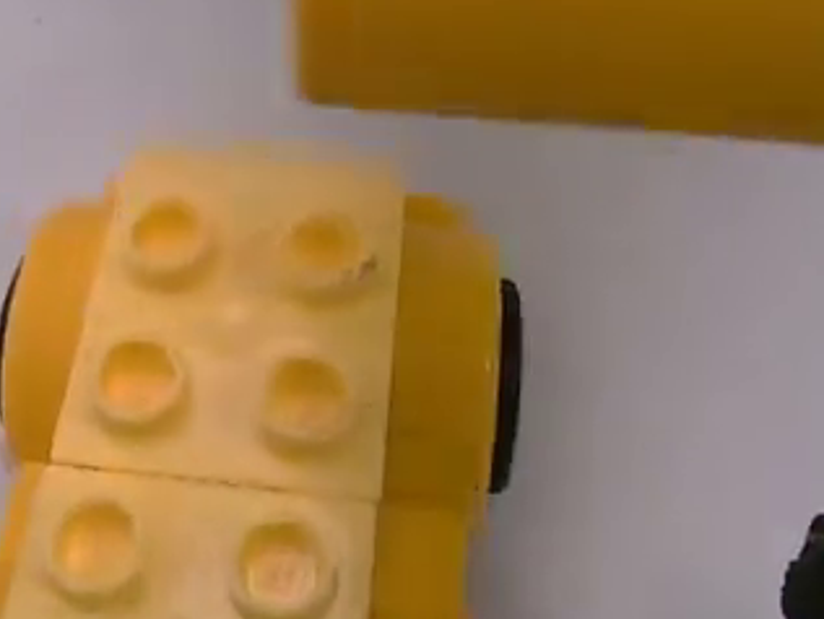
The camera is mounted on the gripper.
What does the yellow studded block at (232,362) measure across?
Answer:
Approximately 3.1 centimeters.
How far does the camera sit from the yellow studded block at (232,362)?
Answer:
Approximately 10.0 centimeters.
